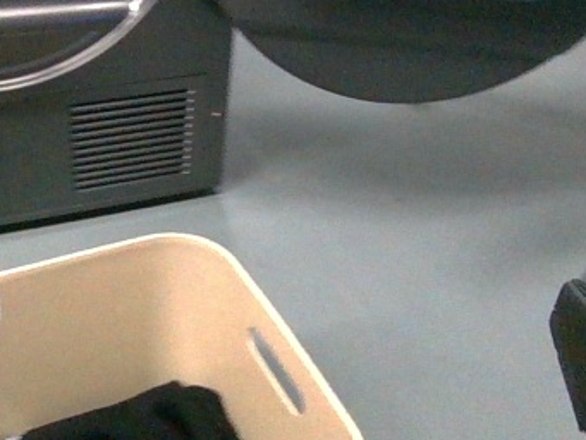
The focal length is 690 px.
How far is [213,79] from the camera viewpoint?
90.8 centimetres

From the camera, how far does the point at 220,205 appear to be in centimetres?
101.8

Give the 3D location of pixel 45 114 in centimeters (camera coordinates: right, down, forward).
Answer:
(-31.4, -13.4, 83.5)

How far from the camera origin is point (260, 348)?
0.503m

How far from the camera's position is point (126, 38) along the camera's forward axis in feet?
2.701

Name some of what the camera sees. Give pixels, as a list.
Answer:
- hamper (158, 305)
- slot handle (277, 372)

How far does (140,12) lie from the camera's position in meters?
0.818

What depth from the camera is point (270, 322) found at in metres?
0.462

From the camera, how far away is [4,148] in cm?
83.9

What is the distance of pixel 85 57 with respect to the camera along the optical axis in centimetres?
81.7
